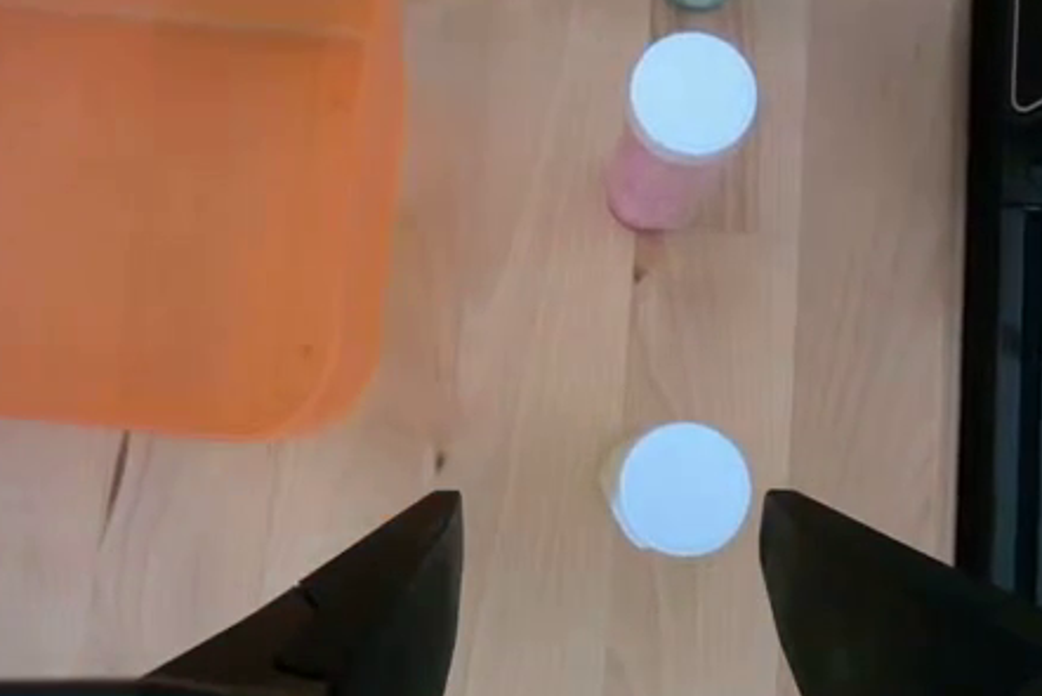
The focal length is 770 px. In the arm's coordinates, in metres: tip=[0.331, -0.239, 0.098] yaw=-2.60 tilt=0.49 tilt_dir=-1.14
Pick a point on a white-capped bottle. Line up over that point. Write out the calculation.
White-capped bottle: at (684, 487)
Where the gripper would land: (552, 522)
Gap right in the picture ≈ 0.021 m
Gap up in the picture ≈ 0.008 m
Picture right, in the arm's axes = (cos(yaw), sin(yaw)) = (cos(-2.60), sin(-2.60)) = (-0.857, -0.516)
Picture up, in the arm's axes = (-sin(yaw), cos(yaw)) = (0.516, -0.857)
Move = gap right × picture right + gap up × picture up = 0.021 × (-0.857, -0.516) + 0.008 × (0.516, -0.857) = (-0.014, -0.018) m
Target = tip + move = (0.331, -0.239) + (-0.014, -0.018) = (0.317, -0.257) m
Distance to move = √((-0.014)² + (-0.018)²) = 0.023 m
Lined up before the move (within 0.02 m)? 0.023 ≥ 0.02, so no
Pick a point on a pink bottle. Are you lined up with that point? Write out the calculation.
Pink bottle: at (684, 112)
Where the gripper would land: (552, 522)
Gap right in the picture ≈ 0.023 m
Gap up in the picture ≈ 0.084 m
Picture right, in the arm's axes = (cos(yaw), sin(yaw)) = (cos(-2.60), sin(-2.60)) = (-0.857, -0.516)
Picture up, in the arm's axes = (-sin(yaw), cos(yaw)) = (0.516, -0.857)
Move = gap right × picture right + gap up × picture up = 0.023 × (-0.857, -0.516) + 0.084 × (0.516, -0.857) = (0.024, -0.084) m
Target = tip + move = (0.331, -0.239) + (0.024, -0.084) = (0.355, -0.323) m
Distance to move = √(0.024² + (-0.084)²) = 0.087 m
Lined up (within 0.02 m)? 0.087 ≥ 0.02, so no
